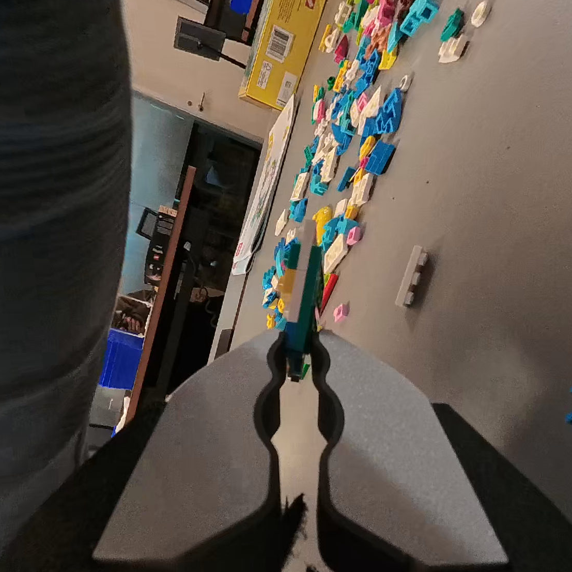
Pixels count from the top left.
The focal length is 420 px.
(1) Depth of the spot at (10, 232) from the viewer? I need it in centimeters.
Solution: 13.4 centimeters
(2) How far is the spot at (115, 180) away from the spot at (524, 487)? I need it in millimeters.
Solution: 150 millimeters
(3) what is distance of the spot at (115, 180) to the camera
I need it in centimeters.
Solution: 15.4 centimeters
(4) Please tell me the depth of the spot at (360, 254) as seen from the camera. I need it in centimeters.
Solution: 23.8 centimeters
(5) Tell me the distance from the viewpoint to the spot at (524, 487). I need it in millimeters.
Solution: 68 millimeters
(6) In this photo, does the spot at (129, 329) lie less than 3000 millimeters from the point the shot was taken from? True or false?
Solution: True
